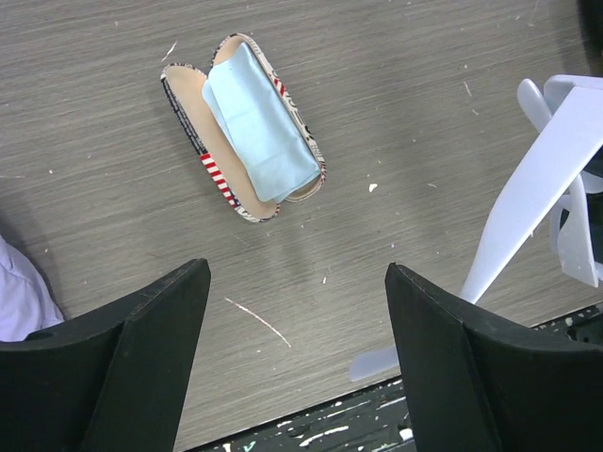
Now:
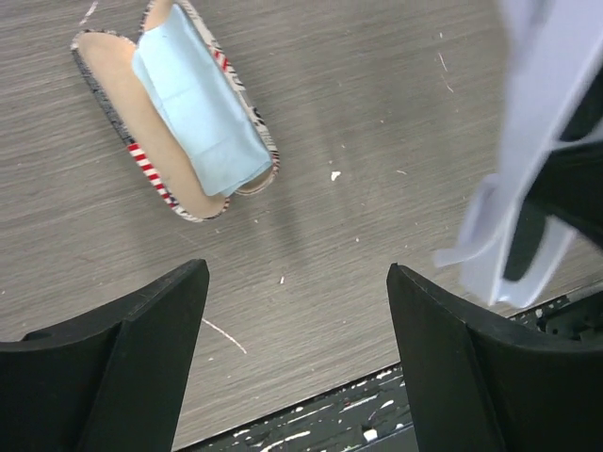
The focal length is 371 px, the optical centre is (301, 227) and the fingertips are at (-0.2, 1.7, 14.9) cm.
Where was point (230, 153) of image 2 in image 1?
[283, 165]
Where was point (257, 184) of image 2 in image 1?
[306, 191]
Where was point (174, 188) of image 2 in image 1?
[236, 192]
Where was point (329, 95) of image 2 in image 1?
[366, 118]
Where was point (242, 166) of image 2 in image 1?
[293, 175]
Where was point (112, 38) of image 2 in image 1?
[189, 70]
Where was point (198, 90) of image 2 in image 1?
[257, 112]
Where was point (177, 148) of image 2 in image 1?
[236, 160]
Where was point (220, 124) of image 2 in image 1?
[275, 140]
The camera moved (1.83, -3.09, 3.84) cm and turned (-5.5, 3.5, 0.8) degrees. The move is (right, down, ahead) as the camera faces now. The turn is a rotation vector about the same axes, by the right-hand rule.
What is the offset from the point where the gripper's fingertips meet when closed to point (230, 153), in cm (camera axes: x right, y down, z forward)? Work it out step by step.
Same point in image 1: (283, 165)
Lens distortion: small
With the camera's turn undone = (283, 165) rotated by (5.5, -3.5, -0.8) degrees = (258, 128)
Parallax in x = 258 - 230 = 28 px
Pixels from centre = 258 - 301 = -43 px
Depth = (focal length * move right - pixels from centre * move ahead) / parallax = (371 * 1.83 - (-43) * 3.84) / 28 = (678.93 - (-165.12)) / 28 = 844.05 / 28 = 30.1 cm
Right of the camera = (x - centre x) * depth / focal length = (230 - 301) * 30.1 / 371 = -5.8 cm
Down from the camera = (y - centre y) * depth / focal length = (153 - 227) * 30.1 / 371 = -6.0 cm
From the fingertips = (right, down, depth) - fingertips = (-5.8, -6.0, 30.1) - (-0.2, 1.7, 14.9) = (-5.6, -7.7, 15.2) cm
Would closing now pinch that exact spot? no
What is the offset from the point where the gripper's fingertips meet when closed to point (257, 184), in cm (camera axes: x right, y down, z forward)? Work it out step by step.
Same point in image 1: (306, 191)
Lens distortion: small
With the camera's turn undone = (306, 191) rotated by (5.5, -3.5, -0.8) degrees = (282, 155)
Parallax in y = 155 - 184 = -29 px
Pixels from centre = 155 - 227 = -72 px
Depth = (focal length * move down - pixels from centre * move ahead) / parallax = (371 * (-3.09) - (-72) * 3.84) / (-29) = (-1146.39 - (-276.48)) / (-29) = -869.91 / (-29) = 30.0 cm
Right of the camera = (x - centre x) * depth / focal length = (257 - 301) * 30.0 / 371 = -3.6 cm
Down from the camera = (y - centre y) * depth / focal length = (184 - 227) * 30.0 / 371 = -3.5 cm
From the fingertips = (right, down, depth) - fingertips = (-3.6, -3.5, 30.0) - (-0.2, 1.7, 14.9) = (-3.4, -5.2, 15.1) cm
Would closing now pinch that exact spot? no
